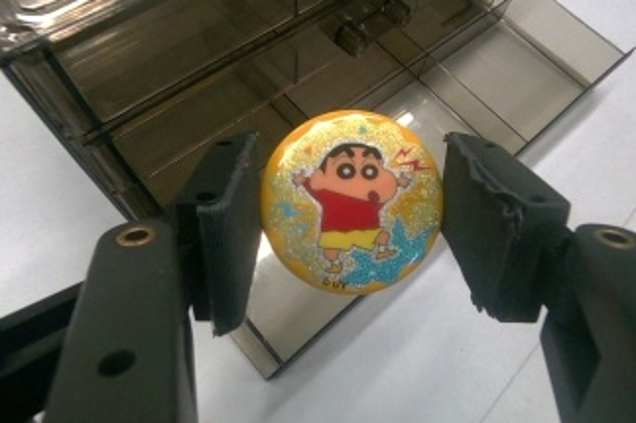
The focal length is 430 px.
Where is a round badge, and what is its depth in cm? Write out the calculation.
Position in the image: (349, 181)
Endpoints: (340, 292), (362, 113)
Size in the image = sqrt((362 - 340)**2 + (292 - 113)**2) = 180 px
Physical size ~ 4.5 cm
Depth = focal length * physical size / size in the image = 430 * 4.5 / 180 = 10.8 cm
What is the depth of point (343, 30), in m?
0.16
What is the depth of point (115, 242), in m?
0.07
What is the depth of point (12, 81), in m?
0.09
